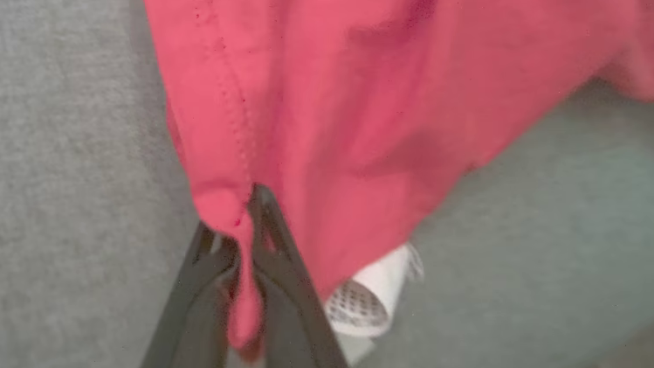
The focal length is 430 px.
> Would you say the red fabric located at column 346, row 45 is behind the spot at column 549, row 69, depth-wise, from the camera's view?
no
